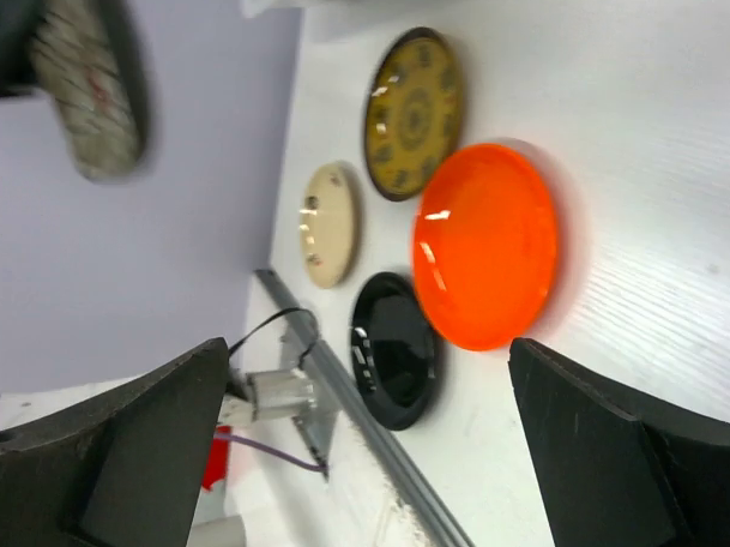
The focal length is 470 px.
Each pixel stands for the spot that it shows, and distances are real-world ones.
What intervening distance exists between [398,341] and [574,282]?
194 mm

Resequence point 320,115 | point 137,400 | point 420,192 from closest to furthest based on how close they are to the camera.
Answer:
1. point 137,400
2. point 420,192
3. point 320,115

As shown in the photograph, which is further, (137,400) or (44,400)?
(44,400)

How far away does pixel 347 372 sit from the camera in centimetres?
56.1

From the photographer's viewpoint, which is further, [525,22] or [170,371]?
[525,22]

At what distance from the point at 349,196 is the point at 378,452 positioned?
278 millimetres

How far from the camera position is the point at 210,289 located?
2.798 ft

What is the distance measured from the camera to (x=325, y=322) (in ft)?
2.000

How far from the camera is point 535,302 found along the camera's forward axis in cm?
29.9

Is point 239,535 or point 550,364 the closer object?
point 550,364

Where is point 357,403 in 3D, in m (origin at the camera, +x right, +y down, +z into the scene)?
(-0.008, 0.147, 0.533)

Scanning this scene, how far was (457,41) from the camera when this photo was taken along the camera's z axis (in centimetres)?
38.1

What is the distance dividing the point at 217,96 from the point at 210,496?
2.896 ft

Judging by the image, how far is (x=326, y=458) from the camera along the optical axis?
0.595m

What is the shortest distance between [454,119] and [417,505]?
34.1 cm

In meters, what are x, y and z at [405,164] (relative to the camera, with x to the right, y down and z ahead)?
(0.038, -0.101, 0.441)

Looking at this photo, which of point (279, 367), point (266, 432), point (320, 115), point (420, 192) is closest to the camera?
point (420, 192)

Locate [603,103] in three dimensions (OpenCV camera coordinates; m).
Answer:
(0.138, -0.098, 0.269)

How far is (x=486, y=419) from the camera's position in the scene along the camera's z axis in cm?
35.3

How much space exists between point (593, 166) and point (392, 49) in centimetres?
24.6

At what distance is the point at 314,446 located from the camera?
1.979ft

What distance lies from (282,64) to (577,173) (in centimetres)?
56.3

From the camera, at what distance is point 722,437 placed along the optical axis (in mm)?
67
